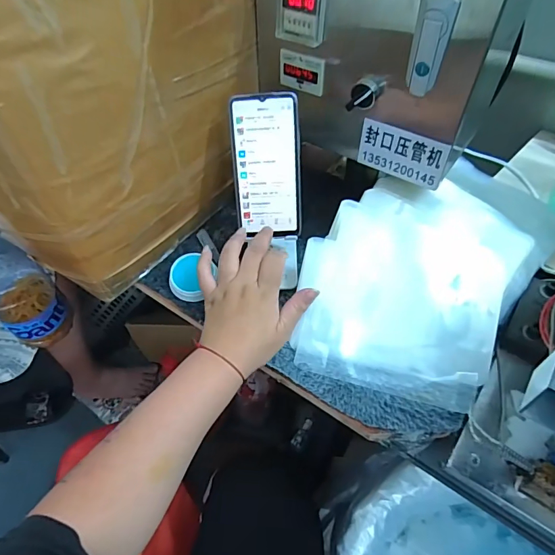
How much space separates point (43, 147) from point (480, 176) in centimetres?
57.4

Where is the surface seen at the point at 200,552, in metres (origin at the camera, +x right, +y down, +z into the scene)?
(-0.117, 0.417, 0.636)

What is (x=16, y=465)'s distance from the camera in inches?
42.67

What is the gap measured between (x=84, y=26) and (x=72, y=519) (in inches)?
15.86

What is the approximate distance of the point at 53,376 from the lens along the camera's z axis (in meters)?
1.16

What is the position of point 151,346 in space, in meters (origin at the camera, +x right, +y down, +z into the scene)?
(-0.313, 0.171, 1.035)

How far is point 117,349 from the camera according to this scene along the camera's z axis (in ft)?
3.98

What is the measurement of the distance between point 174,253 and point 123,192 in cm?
13.5

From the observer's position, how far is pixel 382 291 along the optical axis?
0.49 meters

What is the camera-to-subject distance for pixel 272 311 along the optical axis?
445mm

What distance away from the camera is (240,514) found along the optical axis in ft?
2.23

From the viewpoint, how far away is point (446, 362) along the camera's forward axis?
46.1 cm

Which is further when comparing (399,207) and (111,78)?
(399,207)

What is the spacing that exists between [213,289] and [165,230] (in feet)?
0.42

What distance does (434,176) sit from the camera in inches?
19.13

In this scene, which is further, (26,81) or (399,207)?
(399,207)

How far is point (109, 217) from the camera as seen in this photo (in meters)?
0.46

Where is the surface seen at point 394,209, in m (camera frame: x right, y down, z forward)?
(0.142, -0.083, 0.523)

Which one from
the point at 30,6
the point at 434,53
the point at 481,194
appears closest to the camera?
the point at 30,6

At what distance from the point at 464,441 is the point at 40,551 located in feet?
1.23

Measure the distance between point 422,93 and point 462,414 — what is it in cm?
32.2

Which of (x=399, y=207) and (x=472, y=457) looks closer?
(x=472, y=457)

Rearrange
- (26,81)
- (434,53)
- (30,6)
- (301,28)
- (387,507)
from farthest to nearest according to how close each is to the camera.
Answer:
(387,507), (301,28), (434,53), (26,81), (30,6)
